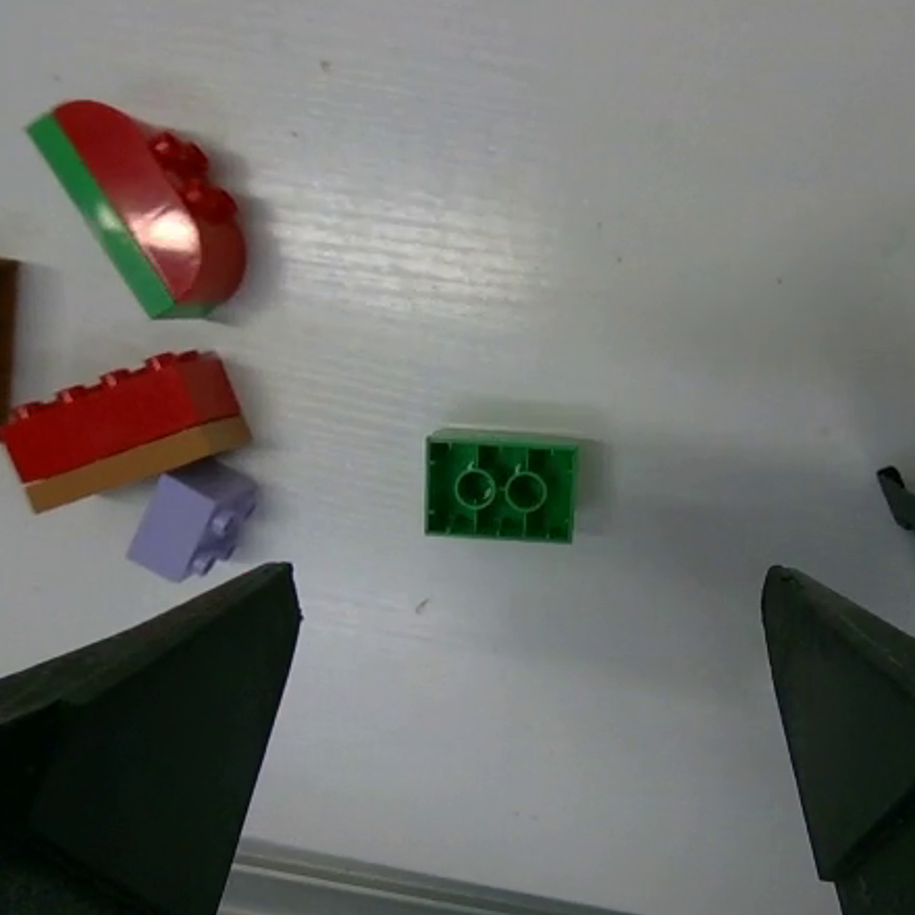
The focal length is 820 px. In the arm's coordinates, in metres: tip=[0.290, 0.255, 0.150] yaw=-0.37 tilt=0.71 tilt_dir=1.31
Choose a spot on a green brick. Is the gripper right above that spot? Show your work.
Green brick: pixel (495, 487)
Spot straight below the gripper: (573, 486)
Gap right in the picture ≈ -0.025 m
Gap up in the picture ≈ 0.000 m
Picture right, in the arm's axes = (cos(yaw), sin(yaw)) = (cos(-0.37), sin(-0.37)) = (0.932, -0.362)
Picture up, in the arm's axes = (-sin(yaw), cos(yaw)) = (0.362, 0.932)
Move = gap right × picture right + gap up × picture up = -0.025 × (0.932, -0.362) + 0.000 × (0.362, 0.932) = (-0.023, 0.009) m
New position = tip + move = (0.290, 0.255) + (-0.023, 0.009) = (0.267, 0.264) m
Length of the move = √((-0.023)² + 0.009²) = 0.025 m
Lined up (within 0.02 m)? 0.025 ≥ 0.02, so no
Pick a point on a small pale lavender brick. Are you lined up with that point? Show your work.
Small pale lavender brick: pixel (200, 504)
Spot straight below the gripper: (573, 486)
Gap right in the picture ≈ -0.115 m
Gap up in the picture ≈ -0.005 m
Picture right, in the arm's axes = (cos(yaw), sin(yaw)) = (cos(-0.37), sin(-0.37)) = (0.932, -0.362)
Picture up, in the arm's axes = (-sin(yaw), cos(yaw)) = (0.362, 0.932)
Move = gap right × picture right + gap up × picture up = -0.115 × (0.932, -0.362) + (-0.005) × (0.362, 0.932) = (-0.109, 0.037) m
New position = tip + move = (0.290, 0.255) + (-0.109, 0.037) = (0.181, 0.292) m
Length of the move = √((-0.109)² + 0.037²) = 0.115 m
Lined up (within 0.02 m)? 0.115 ≥ 0.02, so no
